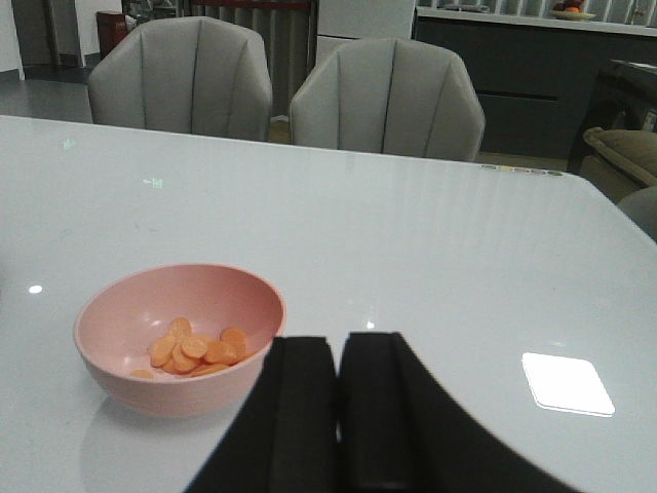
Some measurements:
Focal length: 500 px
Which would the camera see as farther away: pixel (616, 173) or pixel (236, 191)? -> Pixel (616, 173).
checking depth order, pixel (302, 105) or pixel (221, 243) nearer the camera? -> Pixel (221, 243).
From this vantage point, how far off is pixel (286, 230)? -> Roughly 0.599m.
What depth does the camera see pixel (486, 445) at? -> Roughly 0.074m.
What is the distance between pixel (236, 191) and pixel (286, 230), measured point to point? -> Roughly 0.137m.
